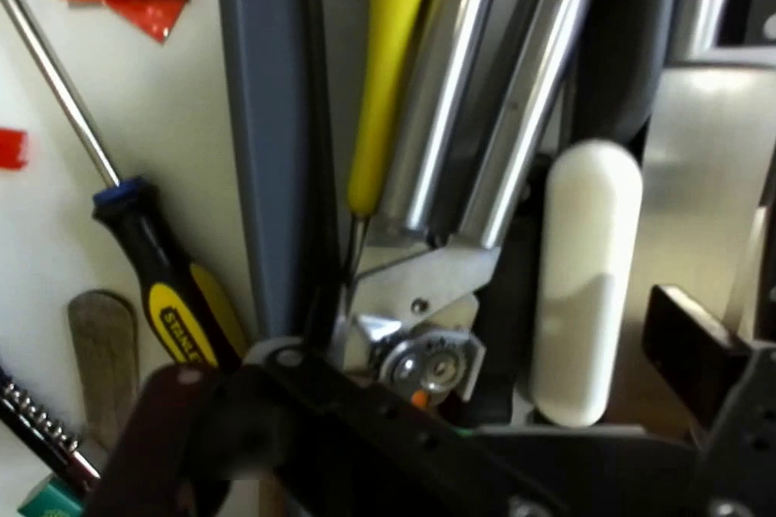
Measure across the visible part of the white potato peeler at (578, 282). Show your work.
Physical size: about 2.7 cm
Edge pixels: (539, 278), (626, 287)
Size in pixels = sqrt((626 - 539)^2 + (287 - 278)^2) = 87 px
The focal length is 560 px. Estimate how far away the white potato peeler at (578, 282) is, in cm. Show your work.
Depth = focal length * physical size / size in pixels = 560 * 2.7 / 87 = 17.4 cm
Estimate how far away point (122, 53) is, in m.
0.203
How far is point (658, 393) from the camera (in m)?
0.218
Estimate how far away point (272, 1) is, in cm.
16.1
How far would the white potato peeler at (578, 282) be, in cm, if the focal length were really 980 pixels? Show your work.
Depth = focal length * physical size / size in pixels = 980 * 2.7 / 87 = 30.4 cm
